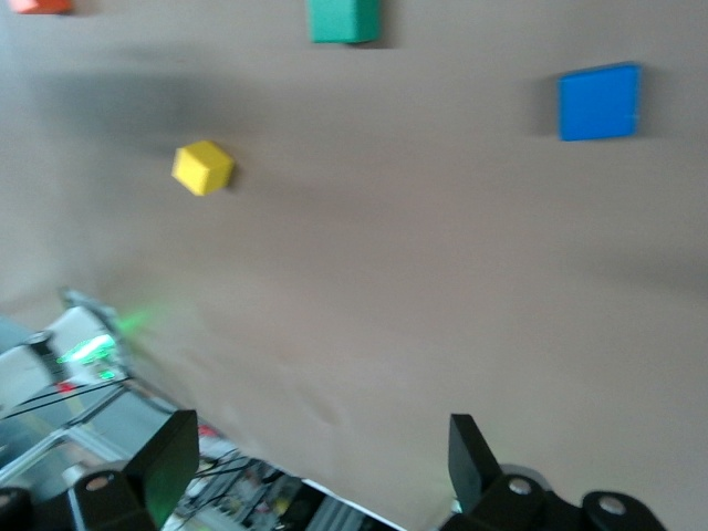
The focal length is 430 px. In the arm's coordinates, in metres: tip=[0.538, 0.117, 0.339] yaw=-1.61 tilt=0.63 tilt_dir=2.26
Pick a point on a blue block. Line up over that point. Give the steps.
Blue block: at (599, 99)
Where the gripper would land: (504, 176)
Offset right in the image: about 0.066 m
Offset up in the image: about 0.084 m
Image right, in the arm's axes = (cos(yaw), sin(yaw)) = (cos(-1.61), sin(-1.61)) = (-0.039, -0.999)
Image up, in the arm's axes = (-sin(yaw), cos(yaw)) = (0.999, -0.039)
Move = offset right * image right + offset up * image up = 0.066 * (-0.039, -0.999) + 0.084 * (0.999, -0.039) = (0.081, -0.069) m
Target = tip + move = (0.538, 0.117) + (0.081, -0.069) = (0.619, 0.048) m
Distance to move = sqrt(0.081^2 + (-0.069)^2) = 0.106 m
Already lined up (within 0.02 m)? 0.106 >= 0.02, so no
